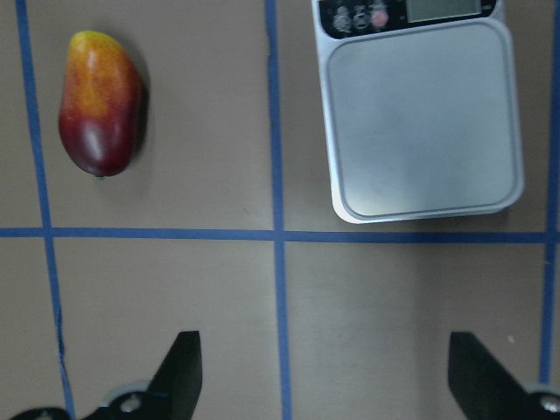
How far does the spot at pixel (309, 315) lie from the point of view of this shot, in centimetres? Approximately 40.3 centimetres
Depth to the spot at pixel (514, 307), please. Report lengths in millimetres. Approximately 379 millimetres
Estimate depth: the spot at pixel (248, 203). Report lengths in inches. Approximately 15.3 inches
